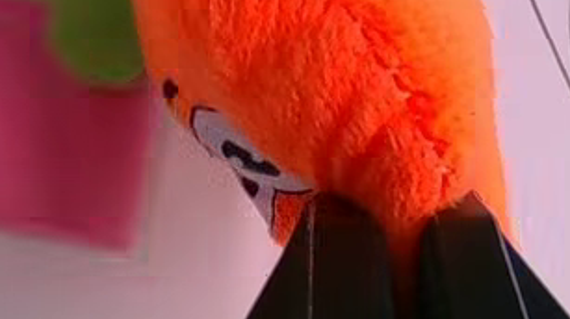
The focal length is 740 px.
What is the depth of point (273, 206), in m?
0.098
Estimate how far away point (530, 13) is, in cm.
30.1
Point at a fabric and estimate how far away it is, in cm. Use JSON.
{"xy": [309, 12], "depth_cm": 8.0}
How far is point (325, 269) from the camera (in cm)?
6.9
